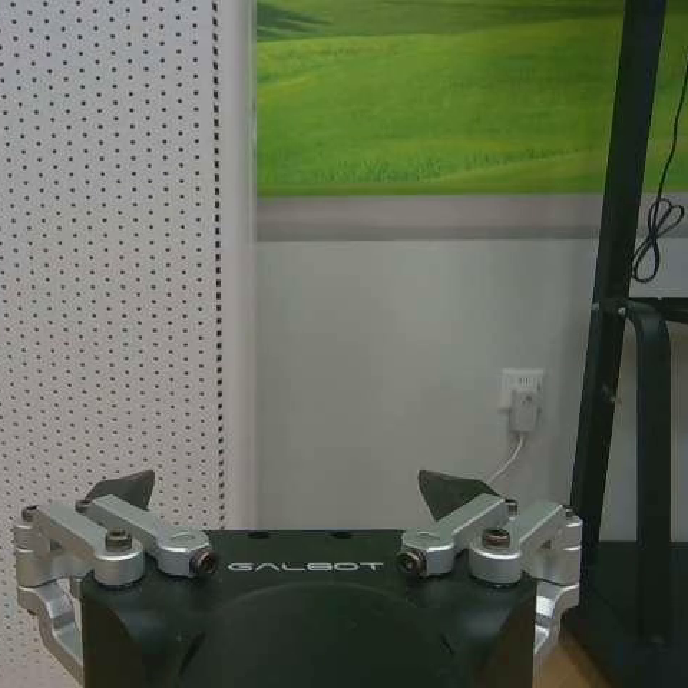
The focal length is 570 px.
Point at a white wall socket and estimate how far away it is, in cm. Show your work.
Location: (516, 379)
Endpoints: (500, 389), (542, 389)
Span in pixels = 542 - 500 = 42 px
True span ≈ 7.9 cm
Distance from the camera = focal length * true span / span in pixels = 570 * 7.9 / 42 = 107.2 cm
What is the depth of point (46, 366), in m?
0.645
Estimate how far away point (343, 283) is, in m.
1.126
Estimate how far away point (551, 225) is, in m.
1.077
